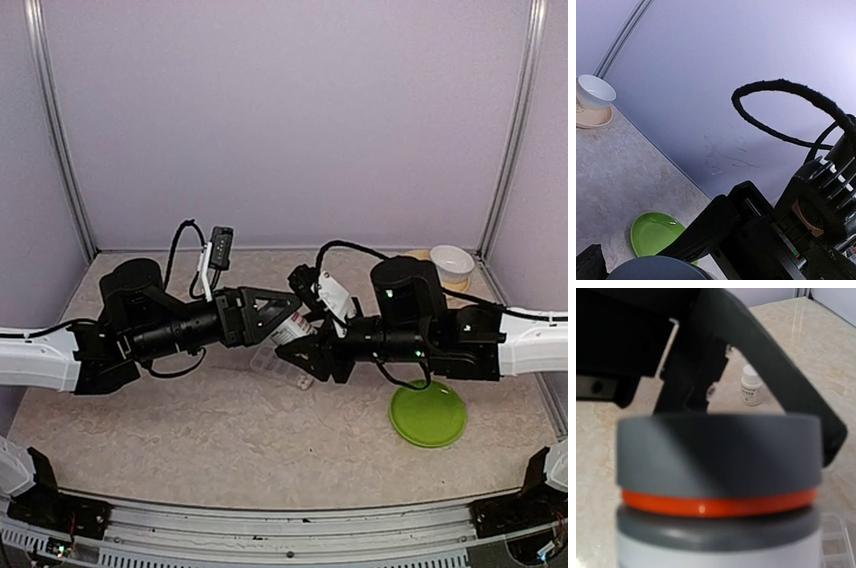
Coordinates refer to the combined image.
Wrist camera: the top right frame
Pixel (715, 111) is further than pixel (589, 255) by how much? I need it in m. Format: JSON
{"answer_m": 0.643}
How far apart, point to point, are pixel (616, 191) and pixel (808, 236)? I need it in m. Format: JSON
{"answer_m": 0.444}
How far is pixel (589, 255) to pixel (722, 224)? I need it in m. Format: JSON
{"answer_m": 0.087}
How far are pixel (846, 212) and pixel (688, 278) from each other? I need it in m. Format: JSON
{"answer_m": 0.063}
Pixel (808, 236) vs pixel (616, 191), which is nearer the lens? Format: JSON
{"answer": "pixel (808, 236)"}
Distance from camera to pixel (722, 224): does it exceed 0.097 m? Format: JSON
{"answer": true}
